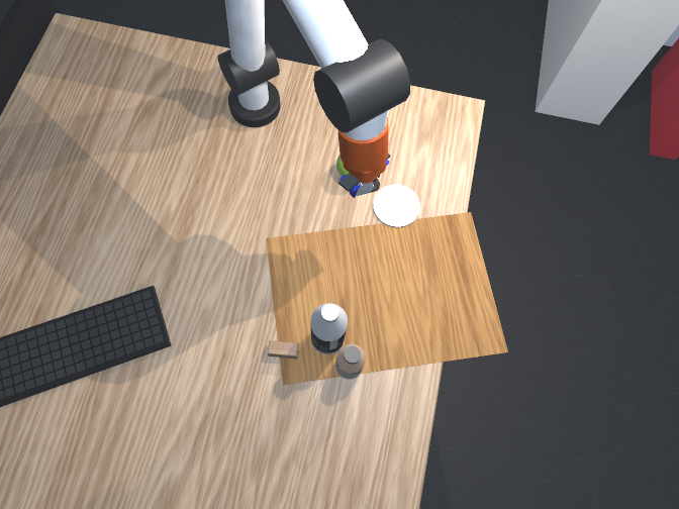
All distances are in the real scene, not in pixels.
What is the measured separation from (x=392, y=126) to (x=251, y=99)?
0.327 metres

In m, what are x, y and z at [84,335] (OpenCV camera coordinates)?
(-0.494, 0.158, 1.098)

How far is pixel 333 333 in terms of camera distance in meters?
0.993

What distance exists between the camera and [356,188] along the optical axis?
2.999 feet

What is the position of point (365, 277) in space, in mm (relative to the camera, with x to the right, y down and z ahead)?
(53, 47, 1185)

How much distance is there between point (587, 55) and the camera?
203.2 cm

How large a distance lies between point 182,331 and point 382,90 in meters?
0.646

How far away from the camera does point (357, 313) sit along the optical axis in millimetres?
1155

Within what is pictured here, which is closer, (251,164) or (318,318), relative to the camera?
(318,318)

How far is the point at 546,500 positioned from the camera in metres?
1.819

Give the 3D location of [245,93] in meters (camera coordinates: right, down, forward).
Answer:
(-0.204, -0.347, 1.231)

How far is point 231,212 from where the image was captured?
122.7 cm

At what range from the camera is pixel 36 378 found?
3.493ft

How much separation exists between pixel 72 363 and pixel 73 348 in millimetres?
27

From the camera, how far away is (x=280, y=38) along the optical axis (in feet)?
8.049

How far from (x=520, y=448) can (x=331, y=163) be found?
118.7cm

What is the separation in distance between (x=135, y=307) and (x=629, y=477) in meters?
1.634

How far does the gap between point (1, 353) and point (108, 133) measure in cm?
52.3

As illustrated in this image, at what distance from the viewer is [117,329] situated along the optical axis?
43.52 inches
